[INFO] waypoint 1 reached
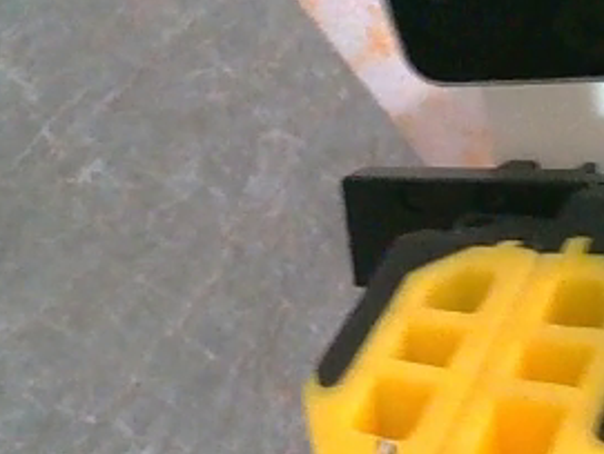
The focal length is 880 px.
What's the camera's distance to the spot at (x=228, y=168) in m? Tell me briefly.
Depth: 0.589 m.

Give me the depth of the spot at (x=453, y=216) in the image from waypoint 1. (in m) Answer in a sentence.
That's 0.164 m.

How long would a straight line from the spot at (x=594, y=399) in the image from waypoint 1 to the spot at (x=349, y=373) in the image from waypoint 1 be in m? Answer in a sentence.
They're about 0.036 m apart.

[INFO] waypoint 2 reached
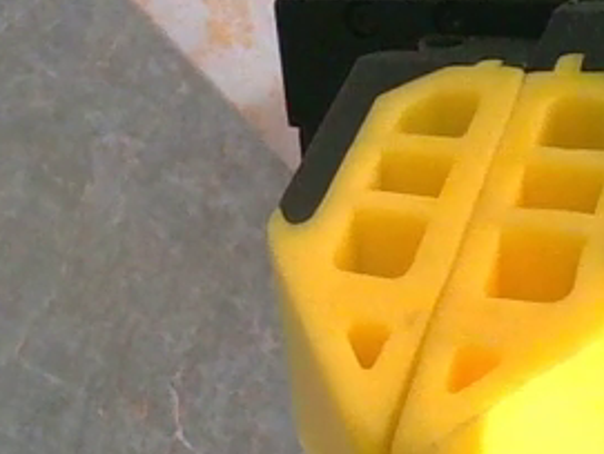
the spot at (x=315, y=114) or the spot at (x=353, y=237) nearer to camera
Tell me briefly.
The spot at (x=353, y=237), by the look of it.

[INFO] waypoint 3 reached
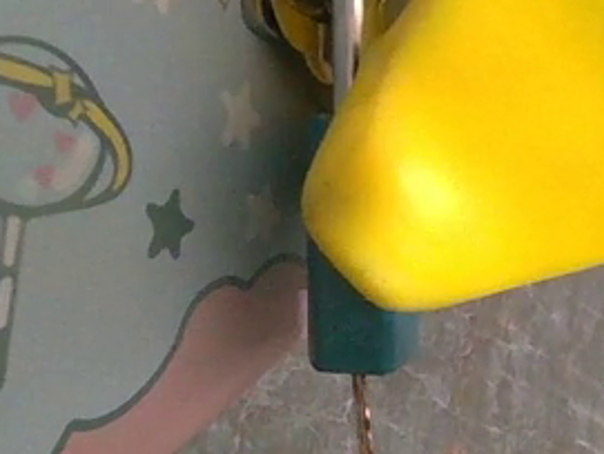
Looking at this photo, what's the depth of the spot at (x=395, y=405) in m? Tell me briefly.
Maybe 0.225 m.

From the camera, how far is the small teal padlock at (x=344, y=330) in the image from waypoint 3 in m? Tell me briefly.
Roughly 0.088 m from the viewpoint.

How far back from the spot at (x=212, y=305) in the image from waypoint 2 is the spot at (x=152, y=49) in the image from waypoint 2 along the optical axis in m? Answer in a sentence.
It's 0.171 m deeper.

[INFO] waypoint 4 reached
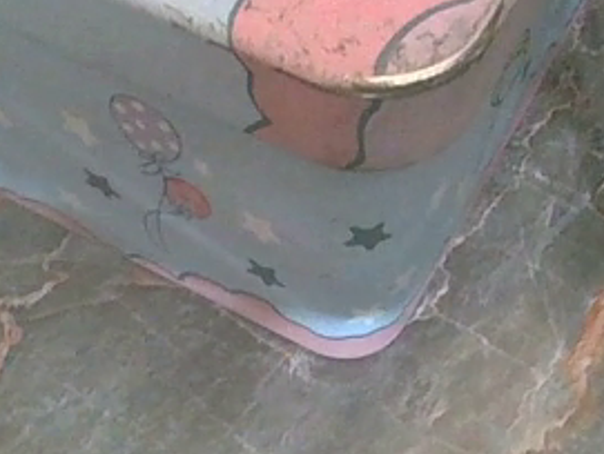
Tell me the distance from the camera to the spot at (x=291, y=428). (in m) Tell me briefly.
Close to 0.148 m.

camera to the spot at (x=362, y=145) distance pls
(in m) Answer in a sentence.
The camera is 0.101 m from the spot at (x=362, y=145).

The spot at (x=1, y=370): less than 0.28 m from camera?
yes

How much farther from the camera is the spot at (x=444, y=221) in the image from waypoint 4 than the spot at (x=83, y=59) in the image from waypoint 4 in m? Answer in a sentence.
The spot at (x=444, y=221) in the image from waypoint 4 sits 0.029 m further back.

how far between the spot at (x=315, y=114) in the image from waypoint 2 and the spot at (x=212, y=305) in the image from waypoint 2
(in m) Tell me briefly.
Just about 0.428 m.

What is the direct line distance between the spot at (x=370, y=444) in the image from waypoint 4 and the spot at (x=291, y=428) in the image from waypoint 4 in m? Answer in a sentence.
That's roughly 0.014 m.

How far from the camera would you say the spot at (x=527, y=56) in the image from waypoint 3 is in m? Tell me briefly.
About 0.066 m from the camera.

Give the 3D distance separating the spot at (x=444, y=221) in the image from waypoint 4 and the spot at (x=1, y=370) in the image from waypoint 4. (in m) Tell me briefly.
Straight line: 0.081 m.

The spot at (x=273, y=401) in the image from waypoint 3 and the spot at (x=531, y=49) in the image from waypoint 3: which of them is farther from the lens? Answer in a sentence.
The farther one is the spot at (x=273, y=401) in the image from waypoint 3.

